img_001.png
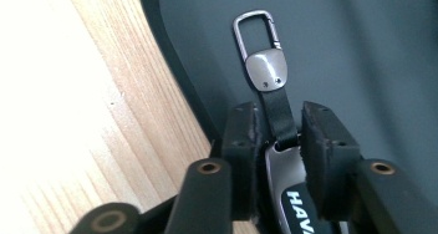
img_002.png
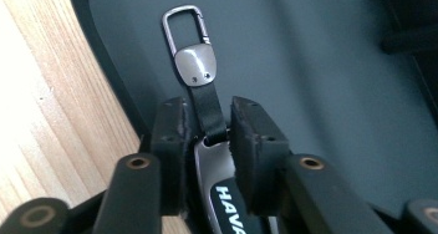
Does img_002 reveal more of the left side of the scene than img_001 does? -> No.
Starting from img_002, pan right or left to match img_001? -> Left.
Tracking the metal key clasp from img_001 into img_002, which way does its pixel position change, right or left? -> Left.
